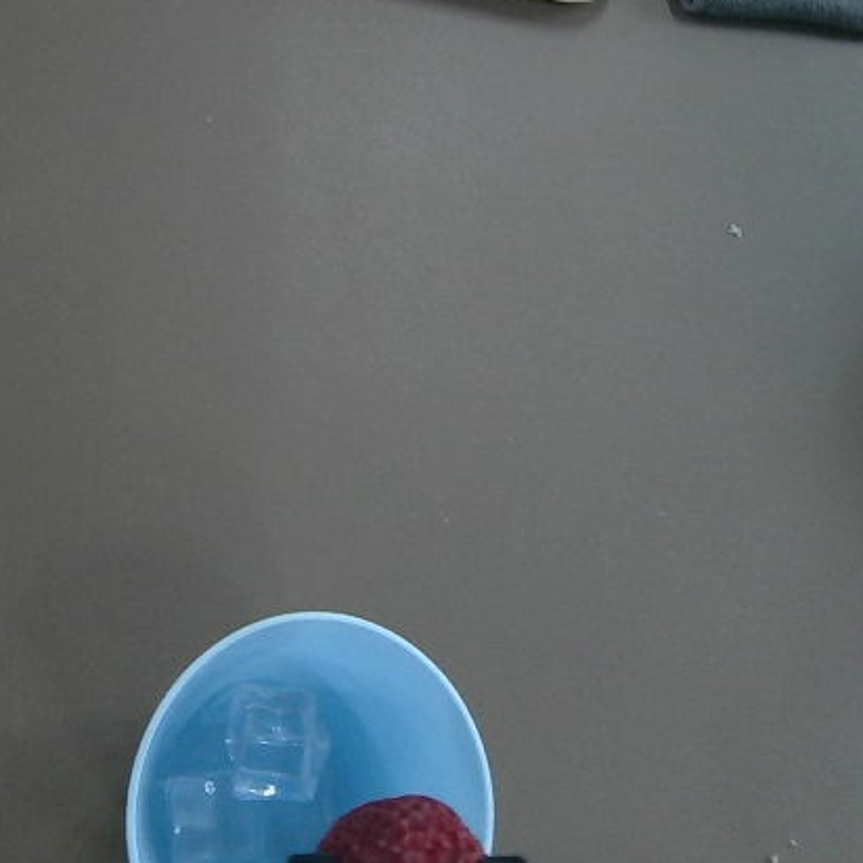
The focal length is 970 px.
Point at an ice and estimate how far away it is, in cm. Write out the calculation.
Position in the image: (279, 742)
Edges: (274, 801), (281, 690)
Size in pixels = √((281 − 274)² + (801 − 690)²) = 111 px
Real size ≈ 2.9 cm
Depth = focal length × real size / size in pixels = 970 × 2.9 / 111 = 25.3 cm
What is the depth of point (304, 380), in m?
0.323
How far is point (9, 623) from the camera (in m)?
0.271
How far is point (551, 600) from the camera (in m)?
0.316
